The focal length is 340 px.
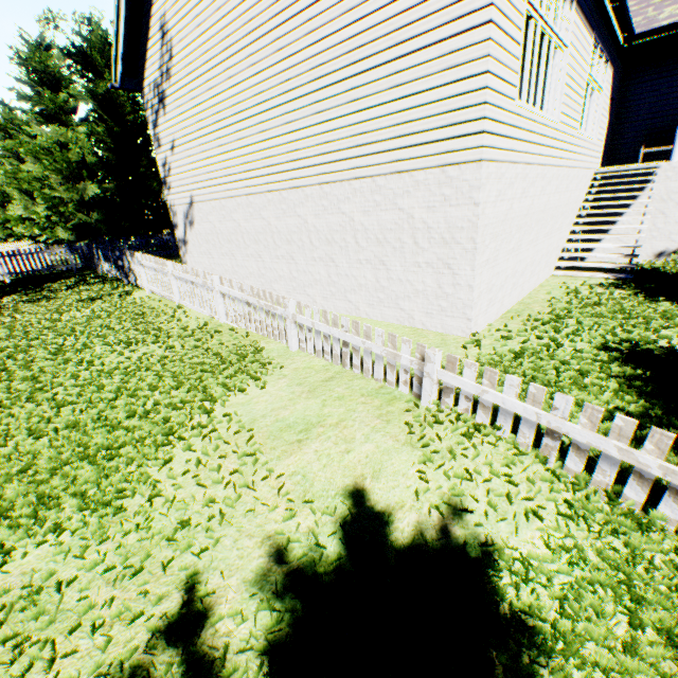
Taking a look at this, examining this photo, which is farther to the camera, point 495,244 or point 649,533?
point 495,244

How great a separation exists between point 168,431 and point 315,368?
209 cm

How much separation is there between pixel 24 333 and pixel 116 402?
533cm

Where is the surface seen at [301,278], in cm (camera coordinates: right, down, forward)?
(-88, -143, 796)

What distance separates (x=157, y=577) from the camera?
242 cm

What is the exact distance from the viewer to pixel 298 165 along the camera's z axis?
6.90 m

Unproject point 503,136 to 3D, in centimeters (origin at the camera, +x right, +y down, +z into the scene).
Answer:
(246, -303, 506)

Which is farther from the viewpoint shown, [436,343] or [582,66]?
[582,66]

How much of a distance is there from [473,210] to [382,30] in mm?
2954

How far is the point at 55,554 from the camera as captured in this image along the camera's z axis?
2.59 m

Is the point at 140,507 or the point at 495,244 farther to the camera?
the point at 495,244

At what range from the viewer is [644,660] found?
78.9 inches

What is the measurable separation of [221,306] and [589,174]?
12.0 m

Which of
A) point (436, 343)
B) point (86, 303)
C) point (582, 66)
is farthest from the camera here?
point (86, 303)

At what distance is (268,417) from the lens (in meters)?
3.94

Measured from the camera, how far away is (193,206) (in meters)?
10.1

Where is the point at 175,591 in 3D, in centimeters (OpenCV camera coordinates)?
(-113, 174, 233)

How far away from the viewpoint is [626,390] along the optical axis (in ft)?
12.5

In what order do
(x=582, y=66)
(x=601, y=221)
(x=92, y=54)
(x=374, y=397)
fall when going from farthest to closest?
1. (x=92, y=54)
2. (x=601, y=221)
3. (x=582, y=66)
4. (x=374, y=397)

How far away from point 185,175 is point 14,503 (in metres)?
9.43

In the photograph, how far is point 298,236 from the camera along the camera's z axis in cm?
757

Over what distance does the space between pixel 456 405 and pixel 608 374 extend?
2.07 meters

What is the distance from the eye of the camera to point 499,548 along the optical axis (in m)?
2.57
